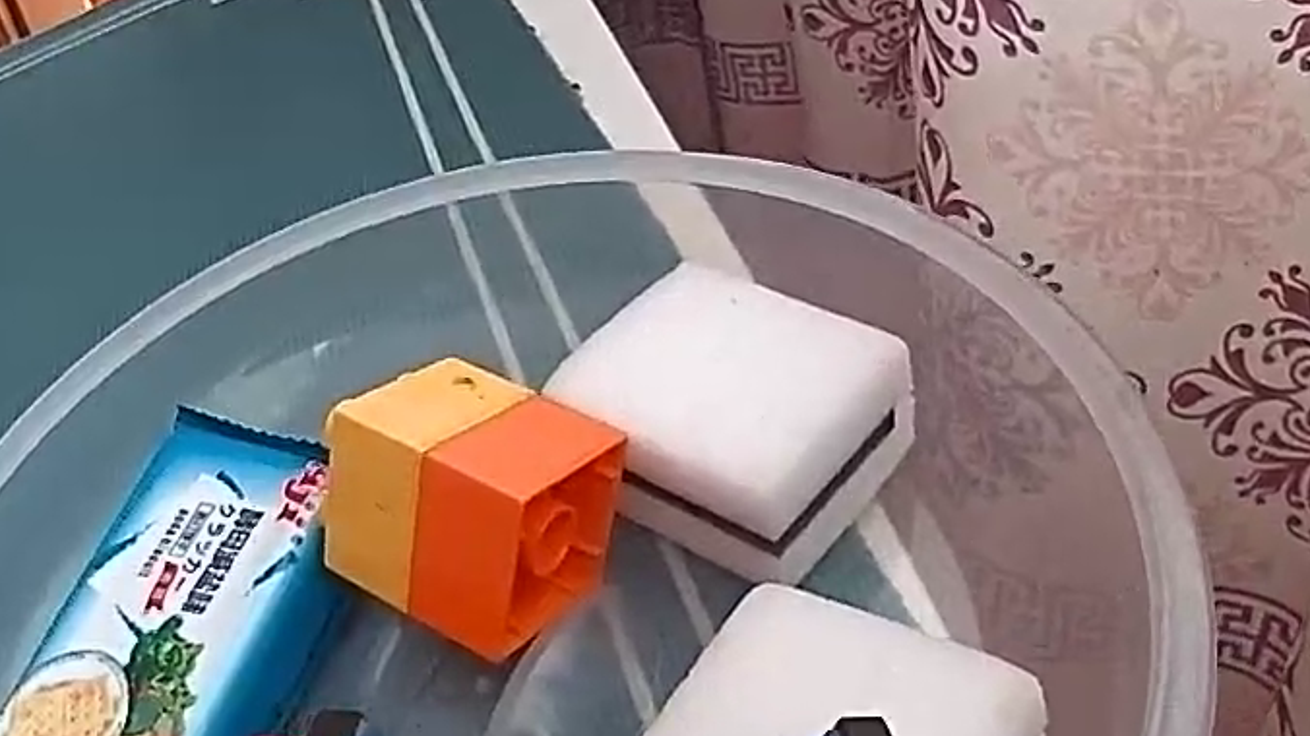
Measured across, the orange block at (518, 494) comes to 0.03 m.
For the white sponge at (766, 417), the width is 0.06 m.
